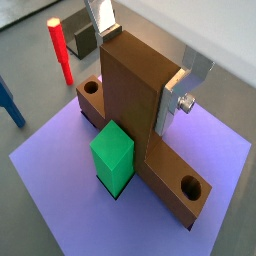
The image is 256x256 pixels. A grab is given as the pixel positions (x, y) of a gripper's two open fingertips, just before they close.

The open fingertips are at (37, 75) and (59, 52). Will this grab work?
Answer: No

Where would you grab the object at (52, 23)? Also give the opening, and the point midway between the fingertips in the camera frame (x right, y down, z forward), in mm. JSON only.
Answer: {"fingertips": [[47, 48], [70, 41]], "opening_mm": 42, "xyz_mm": [-119, -115, 282]}

